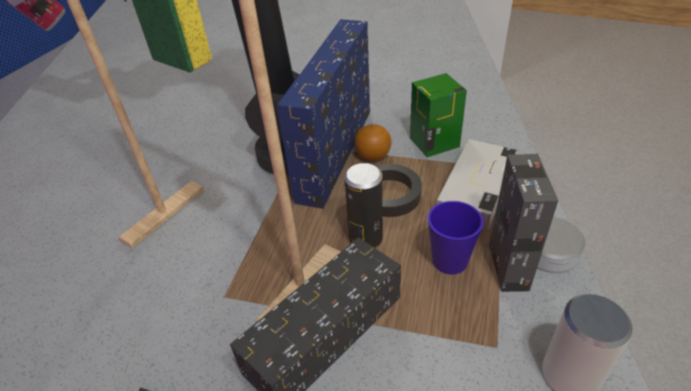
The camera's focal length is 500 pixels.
Prompt: Determine whether the can near <364, 204> or the spot at pixel <364, 51> is closer to the camera.
Response: The can near <364, 204>.

Prompt: what's the real distance the box near <437, 114> to the can near <364, 204>
Response: 264 millimeters.

Prompt: Am I right that the spot at pixel <520, 43> is closer to the camera than the spot at pixel <458, 146>, or not?
Response: No.

